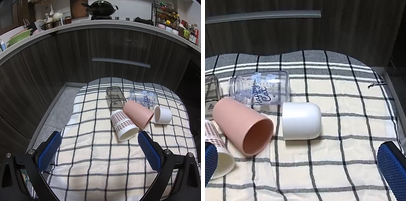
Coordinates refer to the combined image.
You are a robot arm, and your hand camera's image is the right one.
The white cup @ x=301, y=120 width? Answer in mm. Roughly is fine.

The white cup @ x=301, y=120: about 68 mm.

